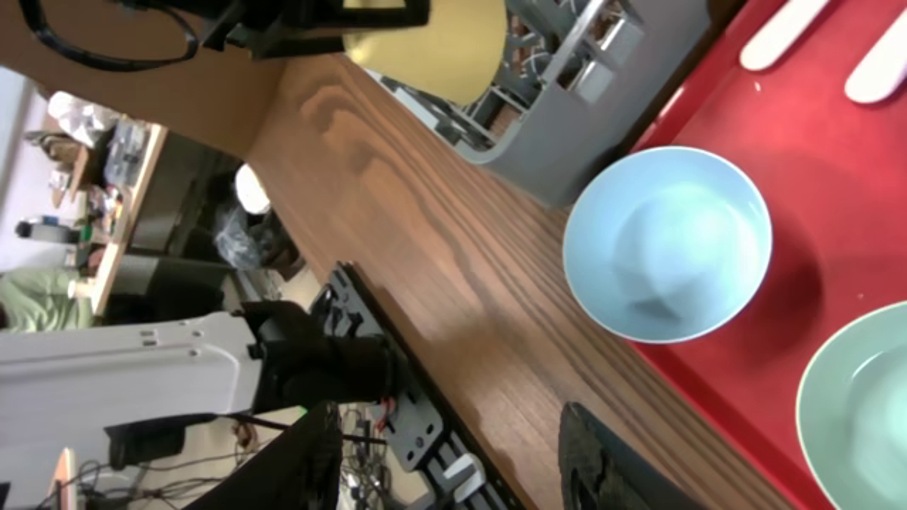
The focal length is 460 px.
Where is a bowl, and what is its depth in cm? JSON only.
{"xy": [669, 225], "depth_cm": 31.1}
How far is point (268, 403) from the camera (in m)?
0.335
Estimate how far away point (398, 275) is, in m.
0.496
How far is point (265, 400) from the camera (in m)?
0.334
